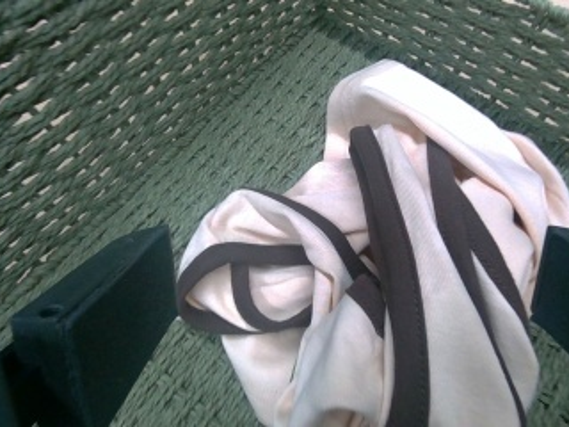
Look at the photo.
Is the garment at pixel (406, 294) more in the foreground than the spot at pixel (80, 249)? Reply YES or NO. YES
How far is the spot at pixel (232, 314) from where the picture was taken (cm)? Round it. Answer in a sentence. The spot at pixel (232, 314) lies at roughly 17 centimetres from the camera.
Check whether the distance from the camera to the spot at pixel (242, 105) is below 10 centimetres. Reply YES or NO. NO
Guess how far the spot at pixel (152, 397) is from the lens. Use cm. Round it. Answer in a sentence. Measured from the camera, the spot at pixel (152, 397) is 18 centimetres away.
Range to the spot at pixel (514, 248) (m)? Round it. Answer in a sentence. The spot at pixel (514, 248) has a depth from the camera of 0.13 metres.
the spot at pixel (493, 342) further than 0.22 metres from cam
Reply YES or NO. NO
